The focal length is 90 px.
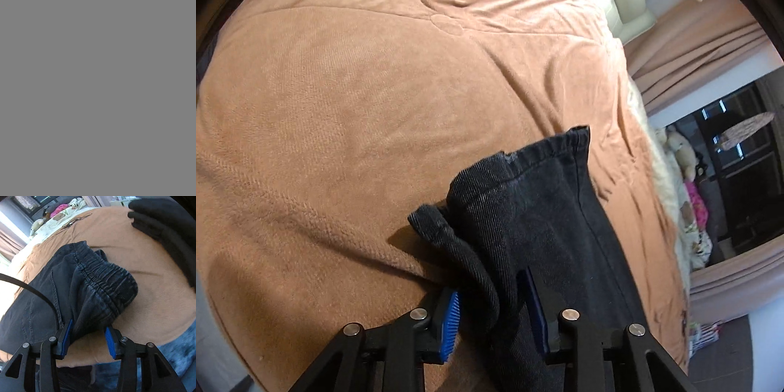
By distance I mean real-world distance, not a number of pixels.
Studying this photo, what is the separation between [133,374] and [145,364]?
0.022 m

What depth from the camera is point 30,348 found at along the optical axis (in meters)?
0.056

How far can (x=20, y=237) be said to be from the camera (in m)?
0.995

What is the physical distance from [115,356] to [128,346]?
0.043 ft

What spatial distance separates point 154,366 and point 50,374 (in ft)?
0.234

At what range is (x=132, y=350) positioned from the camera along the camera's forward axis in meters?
0.062

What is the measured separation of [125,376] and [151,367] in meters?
0.023

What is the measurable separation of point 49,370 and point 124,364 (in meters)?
0.049

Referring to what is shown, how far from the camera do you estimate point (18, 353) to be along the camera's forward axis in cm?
4.4

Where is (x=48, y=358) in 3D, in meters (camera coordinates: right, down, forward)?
(-0.033, 0.045, 0.048)

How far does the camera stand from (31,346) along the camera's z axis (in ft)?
0.193

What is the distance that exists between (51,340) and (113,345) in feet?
0.177

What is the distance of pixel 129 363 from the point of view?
5.0 cm

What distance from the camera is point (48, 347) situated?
58 mm

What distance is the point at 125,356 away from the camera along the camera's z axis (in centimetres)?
5.7

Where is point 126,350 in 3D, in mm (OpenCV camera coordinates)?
(23, 44, 62)

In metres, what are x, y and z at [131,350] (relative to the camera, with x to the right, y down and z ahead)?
(0.028, 0.044, 0.063)

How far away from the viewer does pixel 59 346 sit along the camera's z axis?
0.065 m
